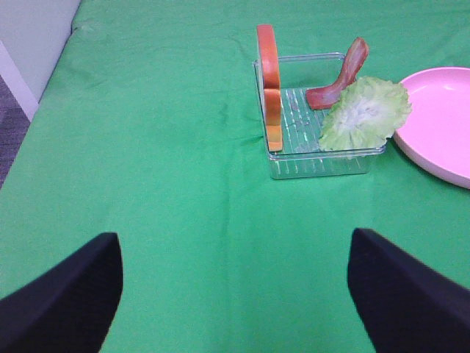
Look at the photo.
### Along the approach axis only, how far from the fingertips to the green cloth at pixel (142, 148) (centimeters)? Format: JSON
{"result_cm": 35.8}

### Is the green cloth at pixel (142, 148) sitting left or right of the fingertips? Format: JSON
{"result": "left"}

